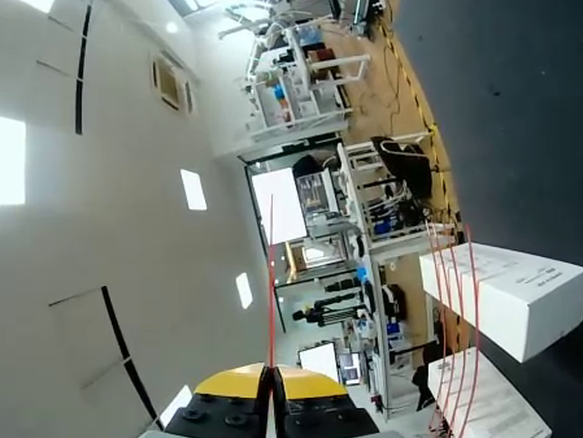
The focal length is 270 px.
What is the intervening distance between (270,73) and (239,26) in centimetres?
63.2

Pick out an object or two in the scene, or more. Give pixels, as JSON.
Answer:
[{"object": "thin red tape", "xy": [272, 325]}]

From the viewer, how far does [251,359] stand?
14.042 feet

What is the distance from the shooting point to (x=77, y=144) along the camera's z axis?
1.628 metres

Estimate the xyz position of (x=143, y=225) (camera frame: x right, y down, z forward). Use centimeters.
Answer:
(-143.4, 3.6, 239.0)

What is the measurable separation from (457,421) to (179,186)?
357.9cm

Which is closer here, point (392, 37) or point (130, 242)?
point (392, 37)

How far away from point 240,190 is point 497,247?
5.847m

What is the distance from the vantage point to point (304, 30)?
4215mm

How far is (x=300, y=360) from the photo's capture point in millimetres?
2278

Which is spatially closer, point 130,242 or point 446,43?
point 446,43

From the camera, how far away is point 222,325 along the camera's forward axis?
141.21 inches

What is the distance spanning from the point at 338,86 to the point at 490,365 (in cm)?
462.2

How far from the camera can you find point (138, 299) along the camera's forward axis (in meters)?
2.024

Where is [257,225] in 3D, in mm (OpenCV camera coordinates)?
(-770, 145, 6230)

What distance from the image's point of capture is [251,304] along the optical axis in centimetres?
494.9

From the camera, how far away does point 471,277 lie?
261 mm

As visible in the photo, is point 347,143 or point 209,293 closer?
point 209,293
